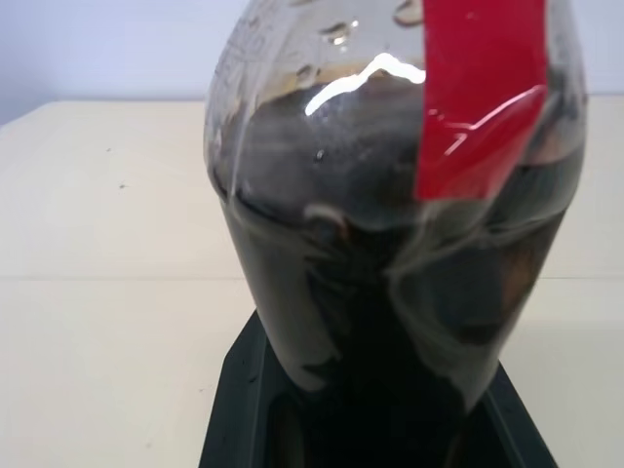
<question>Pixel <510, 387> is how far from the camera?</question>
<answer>approx. 0.068 meters</answer>
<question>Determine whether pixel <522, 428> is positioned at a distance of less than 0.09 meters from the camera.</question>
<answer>yep</answer>
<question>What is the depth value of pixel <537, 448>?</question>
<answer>approx. 0.060 meters</answer>
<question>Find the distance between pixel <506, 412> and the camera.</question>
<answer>approx. 0.063 meters</answer>
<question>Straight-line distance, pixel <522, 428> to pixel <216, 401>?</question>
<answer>approx. 0.050 meters</answer>
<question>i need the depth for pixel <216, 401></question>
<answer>approx. 0.063 meters</answer>
